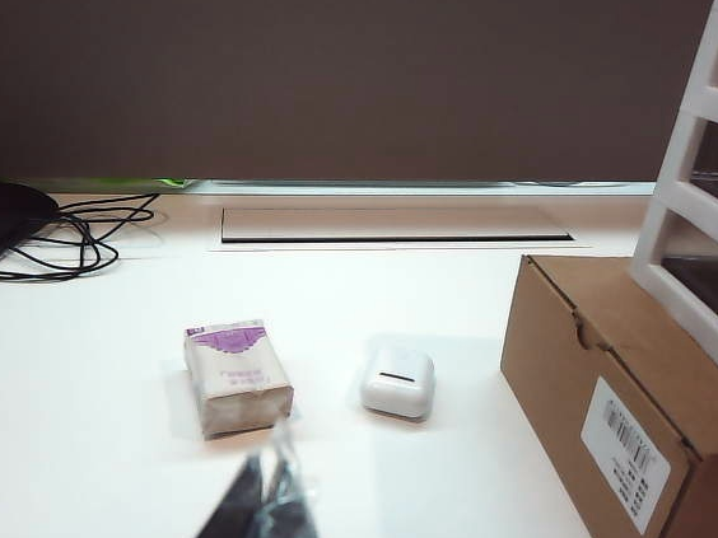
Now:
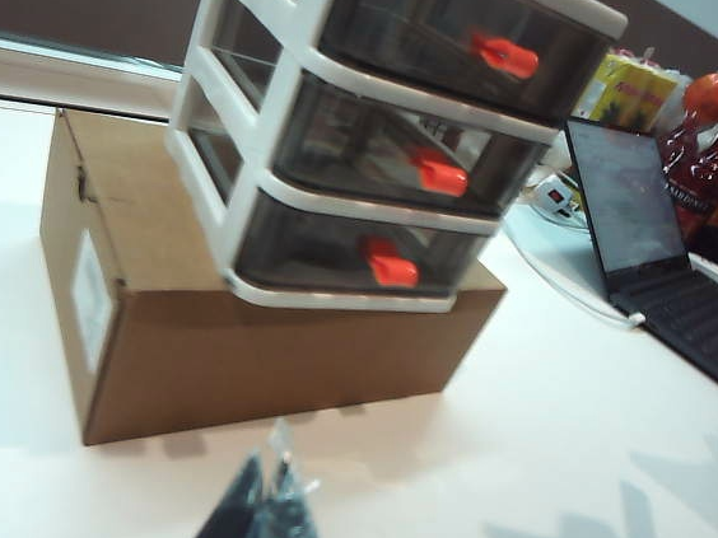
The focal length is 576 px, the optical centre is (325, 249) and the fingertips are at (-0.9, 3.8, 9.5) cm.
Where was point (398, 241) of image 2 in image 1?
out of view
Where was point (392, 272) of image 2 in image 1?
out of view
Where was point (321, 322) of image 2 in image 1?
out of view
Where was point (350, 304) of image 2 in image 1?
out of view
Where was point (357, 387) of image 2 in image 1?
out of view
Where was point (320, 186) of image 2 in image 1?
out of view
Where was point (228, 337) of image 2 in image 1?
out of view
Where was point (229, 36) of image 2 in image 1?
[713, 164]
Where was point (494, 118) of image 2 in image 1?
out of view
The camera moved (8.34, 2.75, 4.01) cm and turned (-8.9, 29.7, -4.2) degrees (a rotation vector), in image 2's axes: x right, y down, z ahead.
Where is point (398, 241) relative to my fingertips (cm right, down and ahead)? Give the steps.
Same point in image 1: out of view, so can't triangulate
Estimated depth ~ 27.8 cm
Right of the camera = (x - centre x) * depth / focal length = (398 - 325) * 27.8 / 576 = 3.5 cm
Down from the camera = (y - centre y) * depth / focal length = (241 - 249) * 27.8 / 576 = -0.4 cm
From the fingertips = (right, down, depth) - fingertips = (3.5, -0.4, 27.8) - (-0.9, 3.8, 9.5) = (4.4, -4.2, 18.3) cm
Between the fingers? no
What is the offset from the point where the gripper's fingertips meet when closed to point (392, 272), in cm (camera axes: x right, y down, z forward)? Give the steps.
Same point in image 1: out of view, so can't triangulate
Estimated depth ~ 25.9 cm
Right of the camera = (x - centre x) * depth / focal length = (392 - 325) * 25.9 / 576 = 3.0 cm
Down from the camera = (y - centre y) * depth / focal length = (272 - 249) * 25.9 / 576 = 1.0 cm
From the fingertips = (right, down, depth) - fingertips = (3.0, 1.0, 25.9) - (-0.9, 3.8, 9.5) = (3.9, -2.8, 16.4) cm
Between the fingers? no
